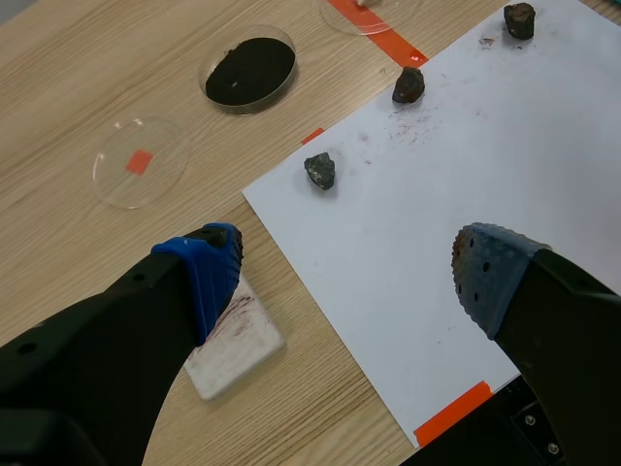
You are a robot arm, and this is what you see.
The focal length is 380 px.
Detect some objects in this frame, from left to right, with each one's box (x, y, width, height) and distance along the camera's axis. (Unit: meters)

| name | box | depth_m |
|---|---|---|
| petri dish | [93, 116, 95, 93] | 0.333 |
| orange tape | [126, 149, 27, 27] | 0.333 |
| petri dish | [198, 25, 99, 90] | 0.340 |
| clear plastic lid | [198, 25, 99, 90] | 0.362 |
| white paper sheet | [244, 0, 377, 446] | 0.266 |
| dark rock | [305, 152, 31, 38] | 0.271 |
| orange tape | [325, 0, 103, 68] | 0.321 |
| dark rock | [392, 67, 33, 37] | 0.281 |
| orange tape | [414, 382, 78, 66] | 0.217 |
| dark rock | [504, 3, 32, 37] | 0.281 |

